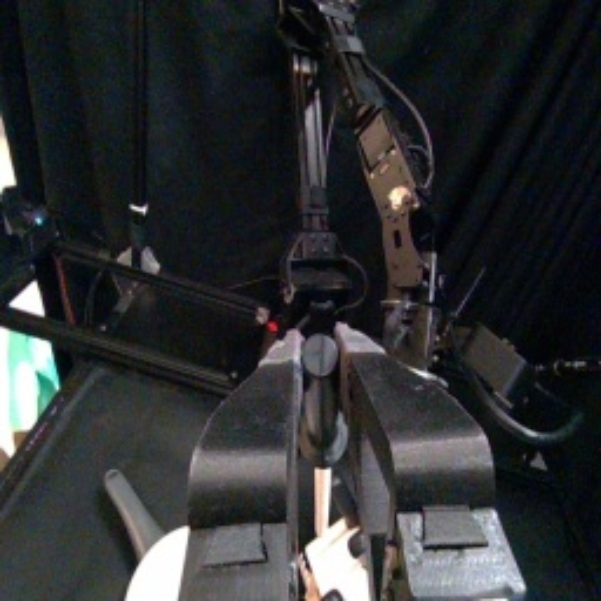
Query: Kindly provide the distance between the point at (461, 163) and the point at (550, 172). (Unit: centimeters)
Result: 12.8 cm.
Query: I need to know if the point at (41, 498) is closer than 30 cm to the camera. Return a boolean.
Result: False
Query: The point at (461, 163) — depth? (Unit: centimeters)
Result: 58.2 cm.
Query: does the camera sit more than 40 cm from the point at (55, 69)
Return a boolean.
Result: True
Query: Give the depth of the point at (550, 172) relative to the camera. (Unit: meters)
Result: 0.553 m.
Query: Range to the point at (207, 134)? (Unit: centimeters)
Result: 63.6 cm.
